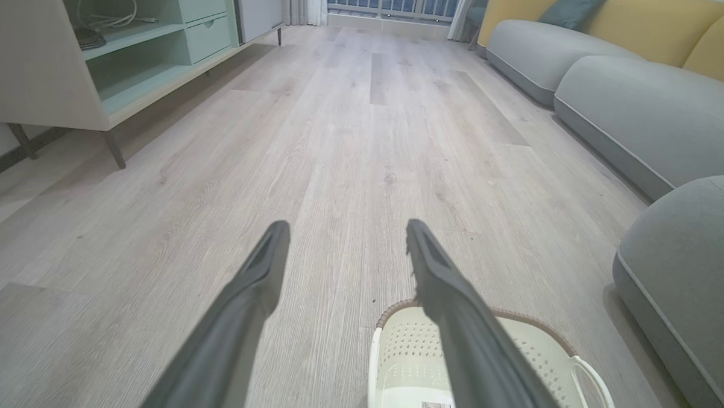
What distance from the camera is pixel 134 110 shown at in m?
0.882

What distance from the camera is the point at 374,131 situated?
130.1cm

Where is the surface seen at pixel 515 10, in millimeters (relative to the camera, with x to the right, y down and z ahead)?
(1299, -1643, 2414)

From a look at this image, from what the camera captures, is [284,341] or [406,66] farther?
[406,66]

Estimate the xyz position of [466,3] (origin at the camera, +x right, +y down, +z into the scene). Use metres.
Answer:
(1.155, -2.221, 3.161)

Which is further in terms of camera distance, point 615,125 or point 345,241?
point 615,125

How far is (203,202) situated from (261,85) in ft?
3.372

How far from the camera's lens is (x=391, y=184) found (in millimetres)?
999

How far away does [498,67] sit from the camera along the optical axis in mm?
2323

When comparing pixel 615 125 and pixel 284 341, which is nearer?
pixel 284 341

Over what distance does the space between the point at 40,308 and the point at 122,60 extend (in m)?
1.067

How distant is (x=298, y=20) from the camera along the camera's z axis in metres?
3.167

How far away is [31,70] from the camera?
2.150 ft

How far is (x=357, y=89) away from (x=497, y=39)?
4.754 feet

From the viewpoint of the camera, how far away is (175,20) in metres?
1.043

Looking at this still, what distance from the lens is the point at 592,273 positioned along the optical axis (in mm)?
769

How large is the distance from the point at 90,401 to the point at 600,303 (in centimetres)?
103.7

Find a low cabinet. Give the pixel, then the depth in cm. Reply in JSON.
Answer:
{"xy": [34, 75], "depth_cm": 66.2}
